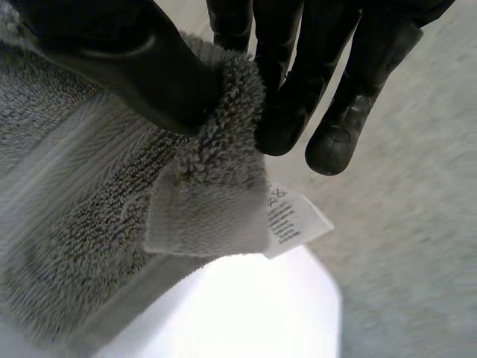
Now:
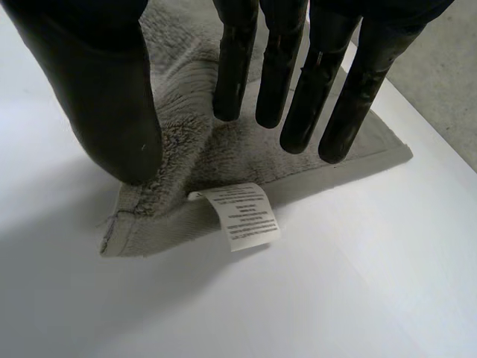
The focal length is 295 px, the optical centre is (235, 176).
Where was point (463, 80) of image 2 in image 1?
[283, 160]
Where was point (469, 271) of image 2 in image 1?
out of view
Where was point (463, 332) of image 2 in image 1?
out of view
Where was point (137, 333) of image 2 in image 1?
out of view
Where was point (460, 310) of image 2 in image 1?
out of view
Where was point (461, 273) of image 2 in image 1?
out of view
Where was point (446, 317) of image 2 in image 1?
out of view
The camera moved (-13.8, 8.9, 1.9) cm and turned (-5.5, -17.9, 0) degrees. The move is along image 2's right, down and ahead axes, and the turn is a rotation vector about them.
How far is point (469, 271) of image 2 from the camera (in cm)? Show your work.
Same point in image 1: out of view, so can't triangulate
Depth ≈ 30.2 cm
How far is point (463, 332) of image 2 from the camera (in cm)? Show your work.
Same point in image 1: out of view, so can't triangulate
Depth ≈ 23.6 cm
